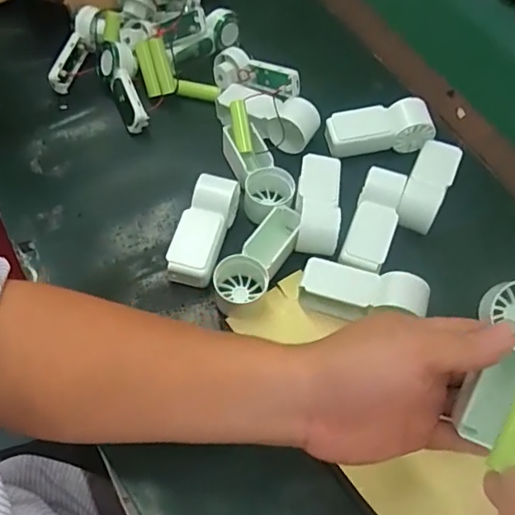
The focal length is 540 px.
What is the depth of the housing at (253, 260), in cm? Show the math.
Edge pixels: (216, 301), (300, 219)
Real span: about 9.1 cm
Span in the image = sqrt((300 - 216)^2 + (301 - 219)^2) = 117 px
Distance from the camera = focal length * real span / span in the image = 540 * 9.1 / 117 = 42.0 cm
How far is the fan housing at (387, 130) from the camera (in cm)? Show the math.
Edge pixels: (327, 142), (432, 120)
Real span: about 9.7 cm
Span in the image = sqrt((432 - 327)^2 + (142 - 120)^2) = 107 px
Distance from the camera = focal length * real span / span in the image = 540 * 9.7 / 107 = 49.0 cm
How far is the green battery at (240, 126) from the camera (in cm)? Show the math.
Edge pixels: (236, 100), (244, 153)
Real span: about 4.8 cm
Span in the image = sqrt((244 - 236)^2 + (153 - 100)^2) = 54 px
Distance from the camera = focal length * real span / span in the image = 540 * 4.8 / 54 = 48.0 cm
